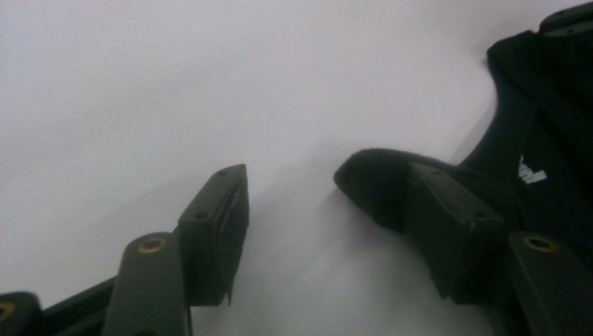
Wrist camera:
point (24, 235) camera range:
10 centimetres
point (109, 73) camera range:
14 centimetres
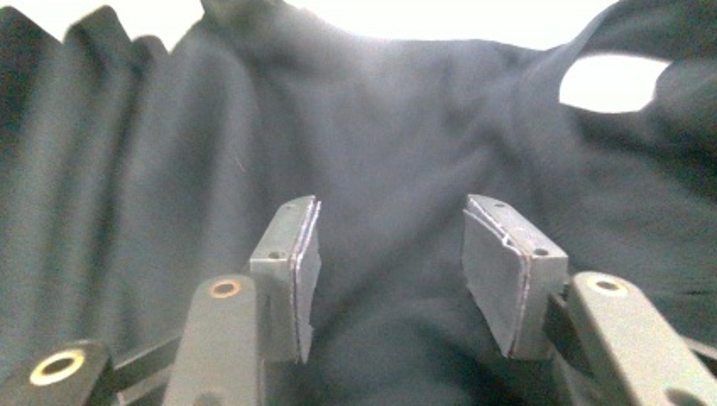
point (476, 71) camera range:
19 centimetres
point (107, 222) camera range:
15 centimetres
